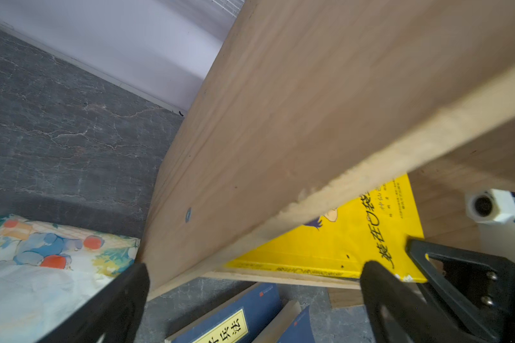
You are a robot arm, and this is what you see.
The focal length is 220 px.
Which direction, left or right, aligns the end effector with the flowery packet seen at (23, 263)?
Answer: Left
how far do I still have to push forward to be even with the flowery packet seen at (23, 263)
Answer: 7 cm
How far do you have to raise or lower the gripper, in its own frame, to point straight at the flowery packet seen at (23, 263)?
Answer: 8 cm down
